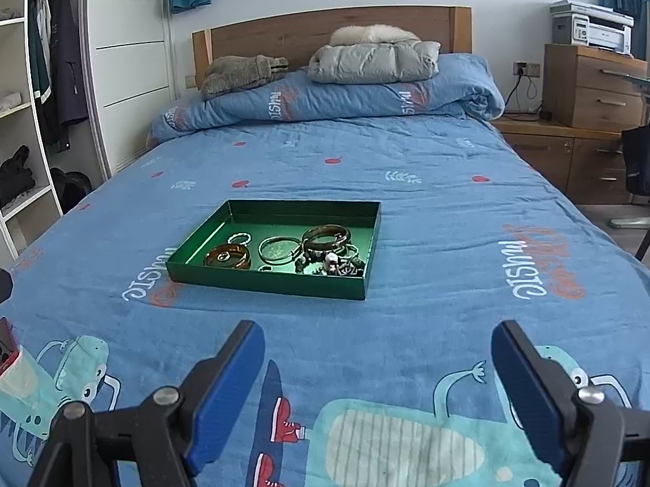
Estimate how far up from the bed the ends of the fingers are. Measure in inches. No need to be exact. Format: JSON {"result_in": 8}
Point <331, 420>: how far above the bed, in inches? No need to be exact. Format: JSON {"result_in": 0}
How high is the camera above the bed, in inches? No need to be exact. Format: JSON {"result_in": 11}
